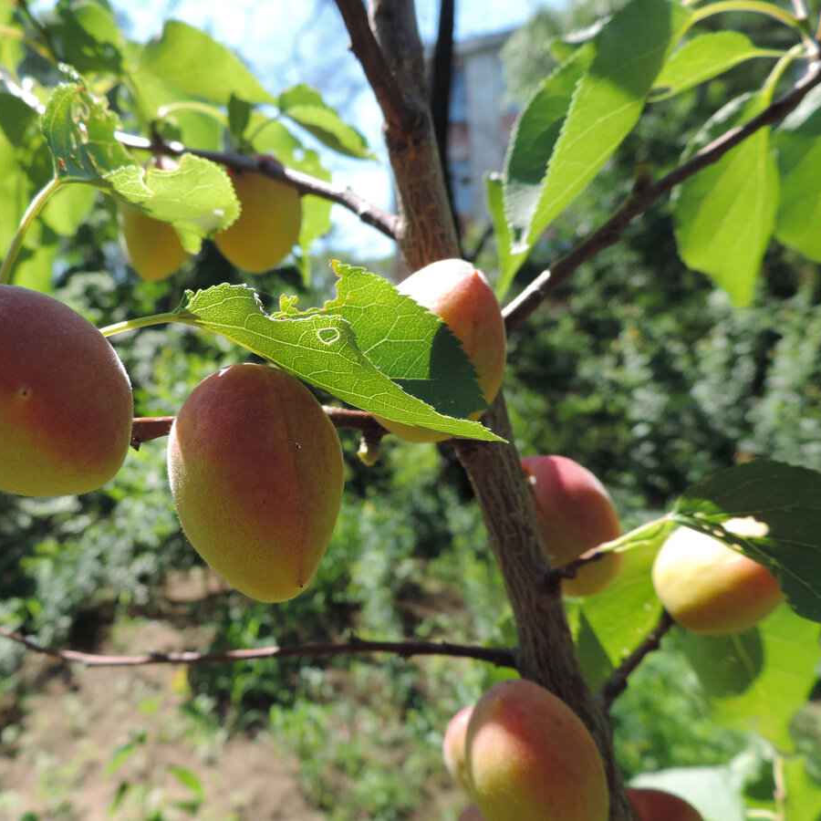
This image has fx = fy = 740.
How far is the red-blushed apricot at (255,478) from the serrated leaf at (315,356)?
Roughly 1 inch.
What's the range from the camera to the red-blushed apricot at (255,478)?
I'd say 6 inches.
How far does the serrated leaf at (315,356) lie from the point of view of this shot?
Somewhere near 5 inches.
